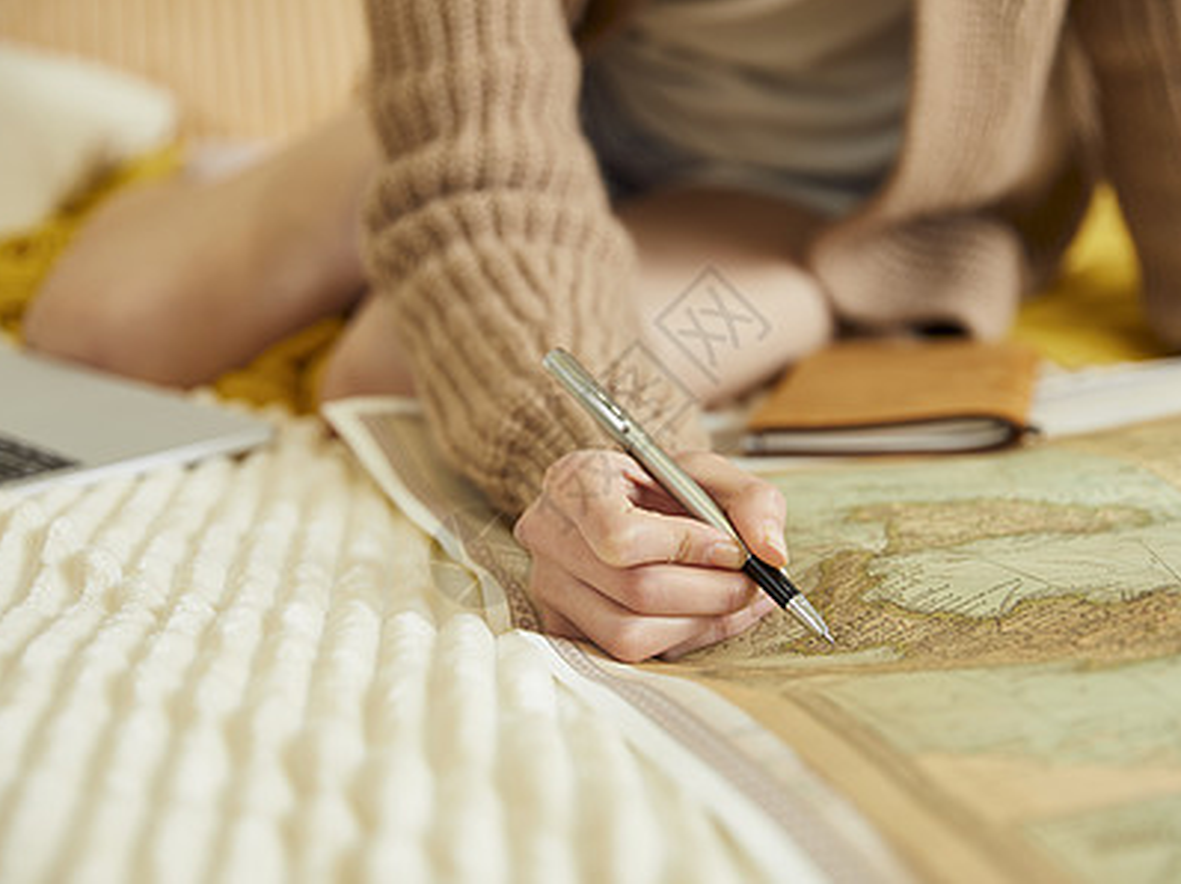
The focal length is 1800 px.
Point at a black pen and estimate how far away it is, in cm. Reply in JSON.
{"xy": [678, 485], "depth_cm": 62.3}
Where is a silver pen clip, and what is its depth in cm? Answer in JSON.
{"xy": [591, 396], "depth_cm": 63.9}
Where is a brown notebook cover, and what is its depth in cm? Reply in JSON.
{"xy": [897, 398], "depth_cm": 84.9}
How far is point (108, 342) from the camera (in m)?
1.04
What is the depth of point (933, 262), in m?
1.04
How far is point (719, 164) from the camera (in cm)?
114.9
